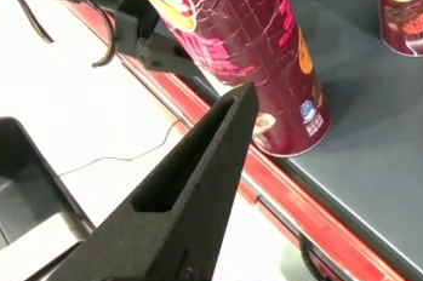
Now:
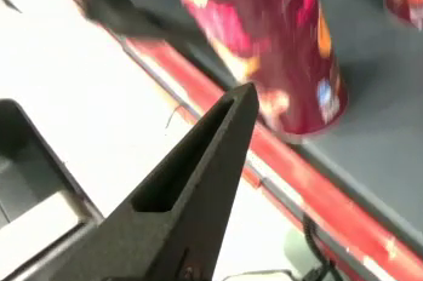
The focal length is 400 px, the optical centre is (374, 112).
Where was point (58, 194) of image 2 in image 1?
[58, 215]
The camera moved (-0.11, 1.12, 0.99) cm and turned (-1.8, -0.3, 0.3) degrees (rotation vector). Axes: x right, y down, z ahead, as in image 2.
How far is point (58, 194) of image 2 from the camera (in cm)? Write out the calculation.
Match in image 1: (58, 215)
Lens distortion: small
Without the rotation = (58, 215) rotated by (1.8, 0.3, -0.3) degrees = (64, 203)
Disparity in y = 203 - 194 = 9 px, too small to triangulate
Estimated depth ≈ 44.1 cm
